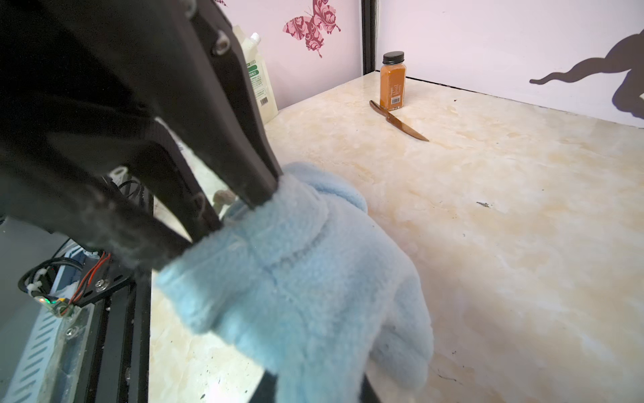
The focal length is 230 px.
Is pixel (x=557, y=163) at less than 100 millimetres from the camera? Reply YES or NO.

NO

camera to pixel (x=348, y=36) distance pls
(Unit: millimeters) A rough figure will do. Reply in plain English.

About 728 millimetres.

How far away from the viewer does pixel (x=462, y=378) sit (millimeters)? A rough figure will do. Reply in plain English.

About 176 millimetres from the camera.

Which of these is closer to the viewer: pixel (x=429, y=207) or pixel (x=516, y=141)? Reply in plain English.

The nearer one is pixel (x=429, y=207).

Estimate depth: pixel (x=328, y=49). (Unit: millimeters) A rough figure will do. Reply in plain English.

712 millimetres or so.

depth of pixel (x=547, y=302)
(Unit: millimeters) A rough figure will do. Reply in plain English.

It's roughly 203 millimetres from the lens.

Please give distance of pixel (x=547, y=302) from pixel (x=462, y=378). (Unit: millimeters) A rough figure will do. Reply in plain English.

approx 106 millimetres

